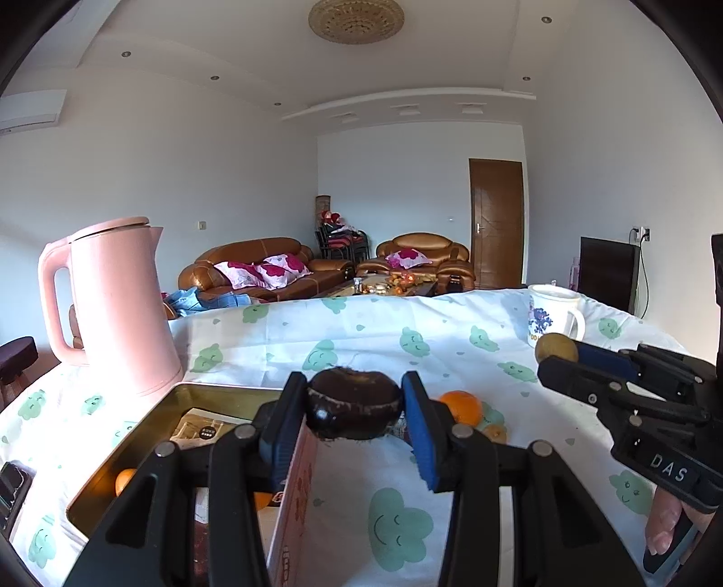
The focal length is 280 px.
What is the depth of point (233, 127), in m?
2.611
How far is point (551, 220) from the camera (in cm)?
262.8
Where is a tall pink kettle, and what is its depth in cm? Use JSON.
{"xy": [120, 307], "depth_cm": 23.4}
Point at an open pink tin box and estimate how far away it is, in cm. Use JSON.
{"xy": [289, 501], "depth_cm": 12.8}
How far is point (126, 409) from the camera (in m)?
0.240
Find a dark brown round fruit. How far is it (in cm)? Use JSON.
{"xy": [355, 404], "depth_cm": 9.7}
